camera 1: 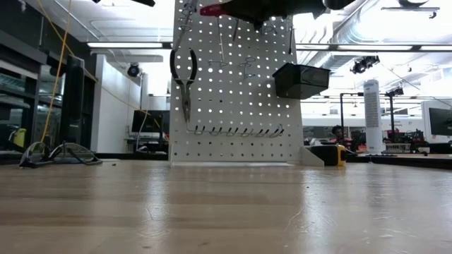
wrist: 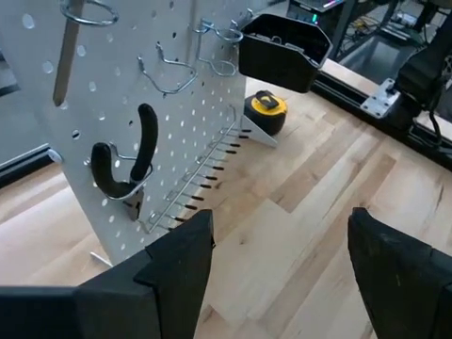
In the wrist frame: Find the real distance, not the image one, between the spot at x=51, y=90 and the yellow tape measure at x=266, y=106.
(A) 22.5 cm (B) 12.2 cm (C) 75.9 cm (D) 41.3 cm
(D) 41.3 cm
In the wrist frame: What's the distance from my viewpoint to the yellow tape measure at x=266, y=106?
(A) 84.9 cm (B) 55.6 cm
(B) 55.6 cm
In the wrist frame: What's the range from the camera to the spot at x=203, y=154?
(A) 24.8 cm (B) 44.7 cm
(B) 44.7 cm
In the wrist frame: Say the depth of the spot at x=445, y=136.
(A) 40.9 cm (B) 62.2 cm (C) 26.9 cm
(B) 62.2 cm
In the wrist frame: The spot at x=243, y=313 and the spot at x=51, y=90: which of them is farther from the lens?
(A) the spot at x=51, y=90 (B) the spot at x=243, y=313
(B) the spot at x=243, y=313
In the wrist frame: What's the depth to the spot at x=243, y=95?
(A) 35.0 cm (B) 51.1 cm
(B) 51.1 cm
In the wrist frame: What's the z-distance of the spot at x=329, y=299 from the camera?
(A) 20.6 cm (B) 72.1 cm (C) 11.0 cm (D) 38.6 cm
(D) 38.6 cm
